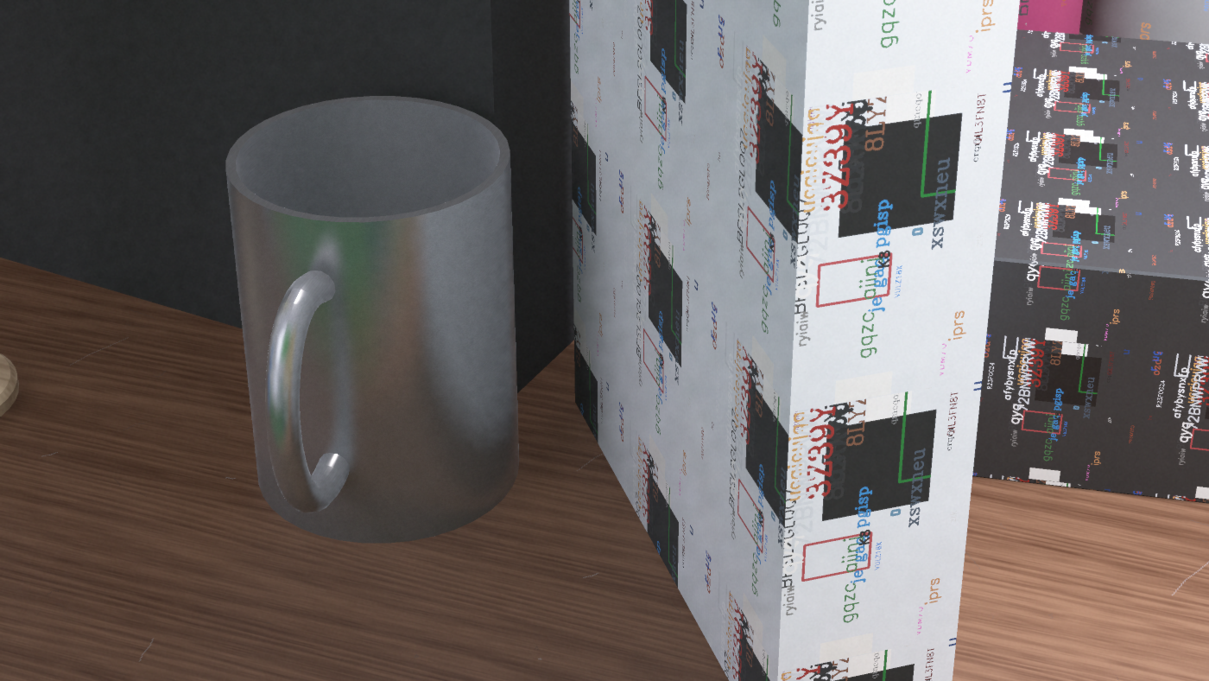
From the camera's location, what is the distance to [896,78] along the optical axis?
503 mm

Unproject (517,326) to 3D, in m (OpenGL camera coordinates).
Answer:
(-0.030, 0.005, -0.749)

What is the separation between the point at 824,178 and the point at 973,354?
0.231 ft

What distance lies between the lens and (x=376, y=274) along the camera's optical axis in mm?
638

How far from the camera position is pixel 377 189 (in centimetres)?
71.6

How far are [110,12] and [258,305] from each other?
15.6 centimetres

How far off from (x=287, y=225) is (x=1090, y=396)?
0.256 m

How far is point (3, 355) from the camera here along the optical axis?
0.772 m

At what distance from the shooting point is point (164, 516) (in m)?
0.701

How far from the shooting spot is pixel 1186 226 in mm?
692

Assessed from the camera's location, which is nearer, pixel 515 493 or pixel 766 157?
pixel 766 157

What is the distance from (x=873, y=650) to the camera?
591 mm

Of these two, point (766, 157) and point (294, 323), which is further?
point (294, 323)

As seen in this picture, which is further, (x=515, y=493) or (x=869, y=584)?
(x=515, y=493)

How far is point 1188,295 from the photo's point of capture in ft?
2.189

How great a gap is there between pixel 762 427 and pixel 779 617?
5.2 centimetres

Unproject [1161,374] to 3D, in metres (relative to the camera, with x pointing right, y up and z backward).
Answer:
(0.173, -0.011, -0.683)
